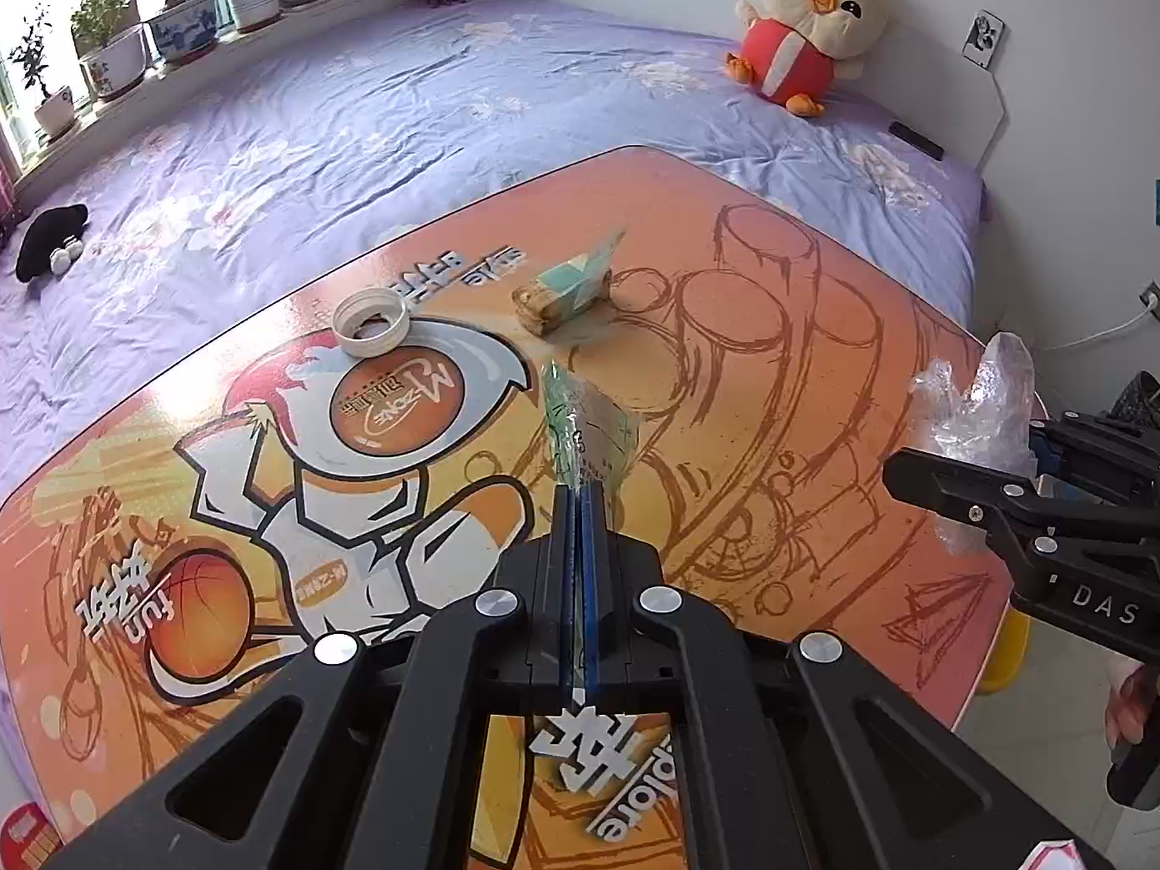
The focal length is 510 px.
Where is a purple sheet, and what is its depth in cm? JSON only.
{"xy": [415, 117], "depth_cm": 93.9}
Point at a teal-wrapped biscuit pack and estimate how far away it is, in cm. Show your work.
Position in the image: (565, 296)
Endpoints: (562, 262), (589, 307)
Size in pixels = sqrt((589 - 562)**2 + (307 - 262)**2) = 52 px
Real size ~ 2.6 cm
Distance from the camera = focal length * real size / size in pixels = 510 * 2.6 / 52 = 25.5 cm
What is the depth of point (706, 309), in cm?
26.4
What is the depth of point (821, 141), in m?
0.970
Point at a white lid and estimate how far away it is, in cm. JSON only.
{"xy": [371, 323], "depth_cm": 24.6}
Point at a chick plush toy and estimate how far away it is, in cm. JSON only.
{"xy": [811, 33], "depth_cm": 89.6}
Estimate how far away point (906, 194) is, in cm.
85.9
